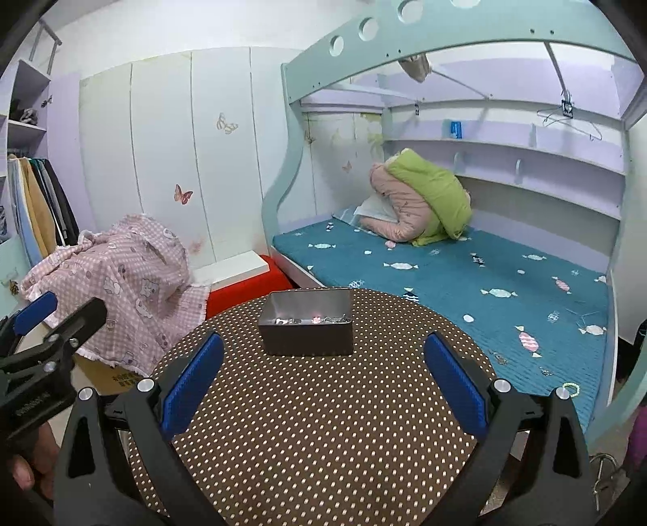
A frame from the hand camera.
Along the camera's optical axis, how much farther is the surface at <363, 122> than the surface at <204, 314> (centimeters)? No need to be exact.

58 cm

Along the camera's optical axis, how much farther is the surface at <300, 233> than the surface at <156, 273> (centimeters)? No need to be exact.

81 cm

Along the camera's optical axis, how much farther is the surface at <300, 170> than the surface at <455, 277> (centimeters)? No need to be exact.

63 cm

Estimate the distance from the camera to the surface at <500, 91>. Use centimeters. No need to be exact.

97 cm

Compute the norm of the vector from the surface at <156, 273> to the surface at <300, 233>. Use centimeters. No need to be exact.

102 cm

